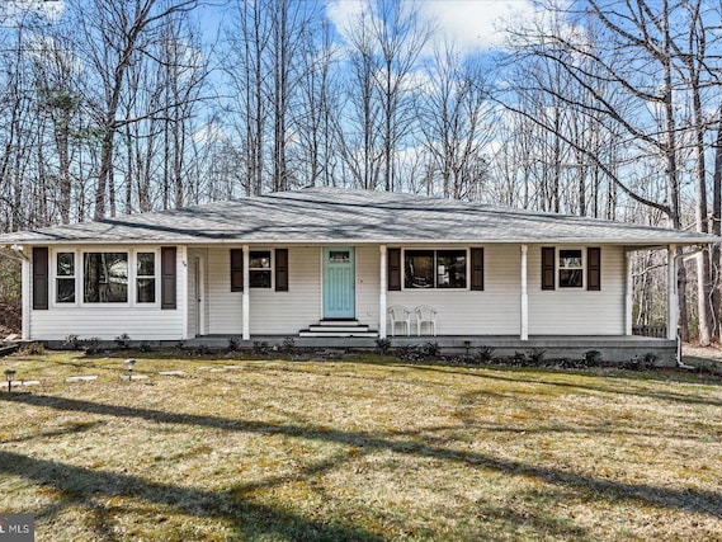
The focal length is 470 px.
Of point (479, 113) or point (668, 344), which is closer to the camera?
point (668, 344)

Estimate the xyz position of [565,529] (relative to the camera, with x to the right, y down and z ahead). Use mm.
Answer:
(1312, 1664, 3021)

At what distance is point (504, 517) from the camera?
3.17m

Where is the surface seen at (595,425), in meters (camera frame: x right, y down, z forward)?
(2.66, 1.76, 5.34)

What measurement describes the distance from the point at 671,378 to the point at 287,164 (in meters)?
18.1

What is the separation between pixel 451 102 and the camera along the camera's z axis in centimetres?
2305

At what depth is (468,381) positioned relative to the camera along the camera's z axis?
7580 mm

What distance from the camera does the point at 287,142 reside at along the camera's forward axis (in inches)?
847

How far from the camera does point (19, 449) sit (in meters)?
4.33

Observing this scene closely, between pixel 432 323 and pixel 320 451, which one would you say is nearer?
pixel 320 451

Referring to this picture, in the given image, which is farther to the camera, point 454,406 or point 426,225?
point 426,225

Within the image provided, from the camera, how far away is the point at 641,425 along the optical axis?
5.40m

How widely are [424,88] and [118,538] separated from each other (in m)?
23.1

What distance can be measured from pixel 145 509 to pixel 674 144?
9.84m

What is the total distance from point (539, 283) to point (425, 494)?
8.53 meters

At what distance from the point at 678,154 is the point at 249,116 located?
53.9 feet

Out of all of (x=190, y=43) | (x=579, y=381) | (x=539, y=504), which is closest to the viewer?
(x=539, y=504)

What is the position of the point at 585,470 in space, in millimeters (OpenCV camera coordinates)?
(1916, 1701, 4016)

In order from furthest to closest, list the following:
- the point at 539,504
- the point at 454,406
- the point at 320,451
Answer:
the point at 454,406 > the point at 320,451 > the point at 539,504

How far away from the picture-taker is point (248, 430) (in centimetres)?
495

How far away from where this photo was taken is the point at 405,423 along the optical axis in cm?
530

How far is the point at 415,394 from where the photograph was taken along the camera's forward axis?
6629 millimetres

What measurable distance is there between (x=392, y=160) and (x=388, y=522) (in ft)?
72.0
